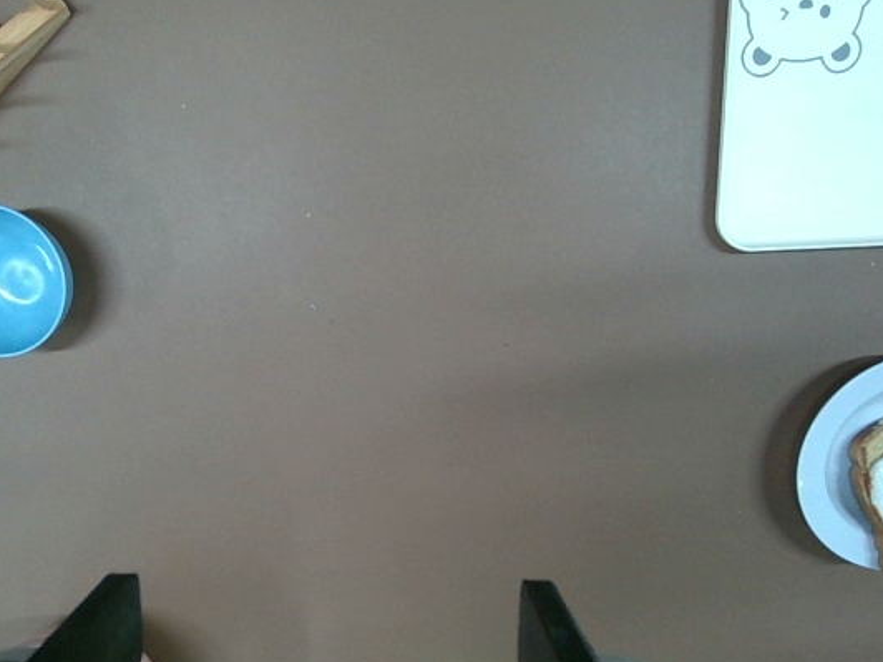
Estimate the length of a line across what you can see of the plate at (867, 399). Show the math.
Real size ~ 17.4 cm
Edges: (833, 552), (854, 379)
Size in the image = sqrt((854 - 833)**2 + (552 - 379)**2) = 174 px
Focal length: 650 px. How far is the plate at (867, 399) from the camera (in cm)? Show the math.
Distance = focal length * real size / size in the image = 650 * 17.4 / 174 = 65.0 cm
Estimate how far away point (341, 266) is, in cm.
61.4
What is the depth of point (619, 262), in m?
0.611
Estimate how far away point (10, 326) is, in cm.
60.9
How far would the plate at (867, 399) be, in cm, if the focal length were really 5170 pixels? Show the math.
Distance = focal length * real size / size in the image = 5170 * 17.4 / 174 = 517.0 cm
